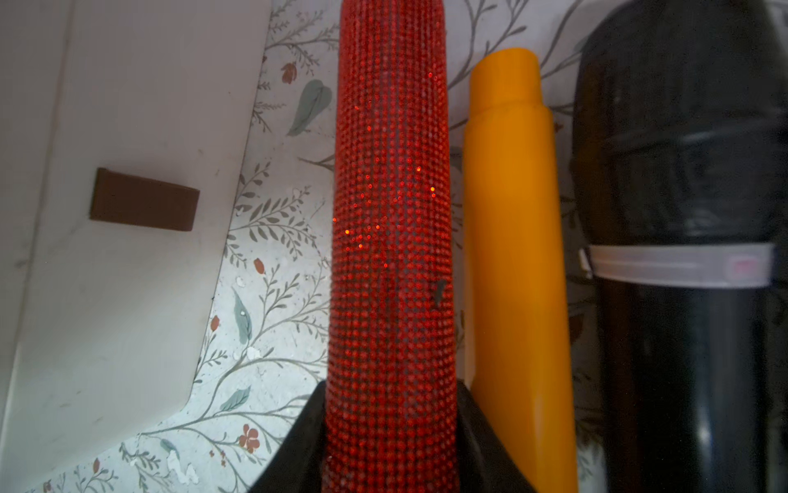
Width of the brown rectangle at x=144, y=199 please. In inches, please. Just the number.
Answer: 0.8
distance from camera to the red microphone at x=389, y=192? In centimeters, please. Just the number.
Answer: 7.5
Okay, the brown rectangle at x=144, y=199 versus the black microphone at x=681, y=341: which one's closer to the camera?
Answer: black microphone
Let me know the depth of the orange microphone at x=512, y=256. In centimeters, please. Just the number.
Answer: 8.7
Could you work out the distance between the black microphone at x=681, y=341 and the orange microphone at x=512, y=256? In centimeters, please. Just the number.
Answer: 4.3
